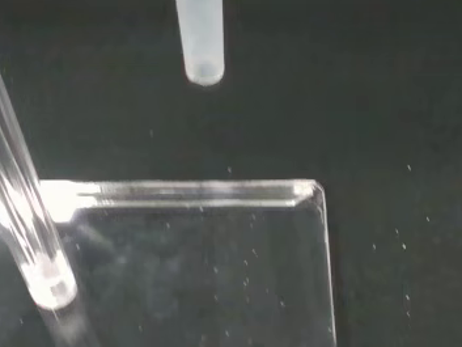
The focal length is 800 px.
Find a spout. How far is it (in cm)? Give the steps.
Pixel: (200, 20)
Opposite edges: (175, 7), (221, 6)
Size in the image = √((221 − 175)² + (7 − 6)²) = 46 px
True size ≈ 1.0 cm
Distance from the camera = focal length × true size / size in the image = 800 × 1.0 / 46 = 17.4 cm
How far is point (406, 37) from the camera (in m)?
0.367
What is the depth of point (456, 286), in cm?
29.5
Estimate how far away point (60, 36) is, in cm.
36.8
